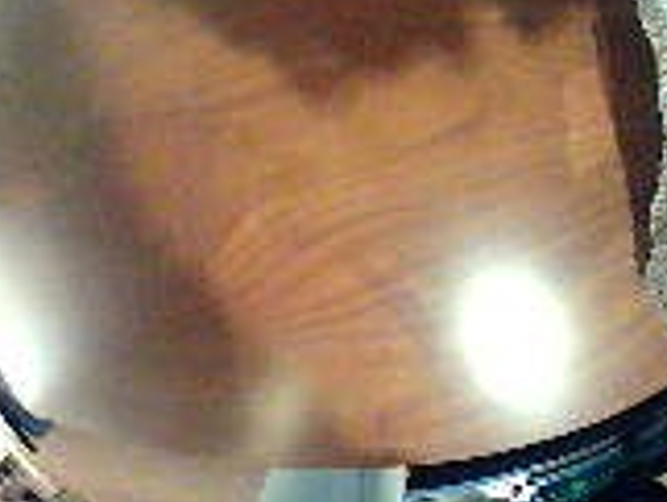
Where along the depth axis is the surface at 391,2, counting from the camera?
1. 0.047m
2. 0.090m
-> 2
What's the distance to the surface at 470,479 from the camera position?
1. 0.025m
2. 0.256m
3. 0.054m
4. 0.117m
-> 2
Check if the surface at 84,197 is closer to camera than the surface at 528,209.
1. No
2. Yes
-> 1
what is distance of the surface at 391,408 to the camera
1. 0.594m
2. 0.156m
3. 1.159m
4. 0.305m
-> 2
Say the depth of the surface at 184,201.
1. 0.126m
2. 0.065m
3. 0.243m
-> 1
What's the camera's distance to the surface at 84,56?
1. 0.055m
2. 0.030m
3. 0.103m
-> 3
